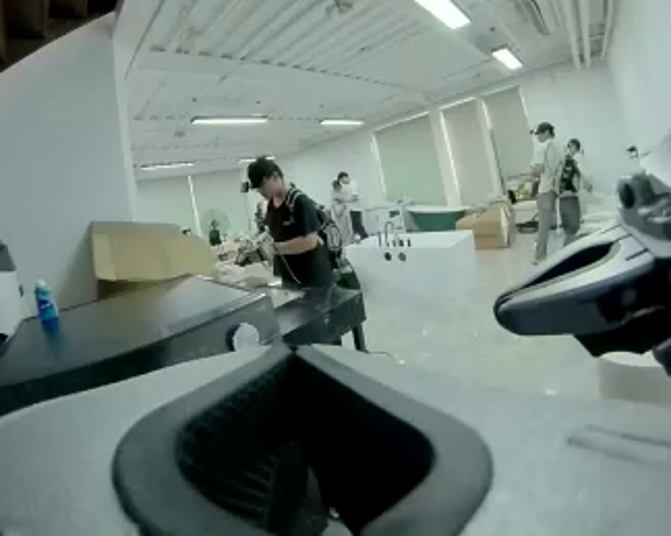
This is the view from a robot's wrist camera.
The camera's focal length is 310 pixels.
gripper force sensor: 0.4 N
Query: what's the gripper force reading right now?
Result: the gripper force sensor reads 0.4 N.
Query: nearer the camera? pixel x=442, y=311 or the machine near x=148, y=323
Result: the machine near x=148, y=323
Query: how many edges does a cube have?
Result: twelve edges
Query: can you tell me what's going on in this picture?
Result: a wide-angle view past a gripper shows a big white room where a person in a black t-shirt and cap works at a table, with a few other people standing further back.
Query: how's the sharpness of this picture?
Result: it's fairly soft and low-res, so the people in the background look blurry.
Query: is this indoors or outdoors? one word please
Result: indoors
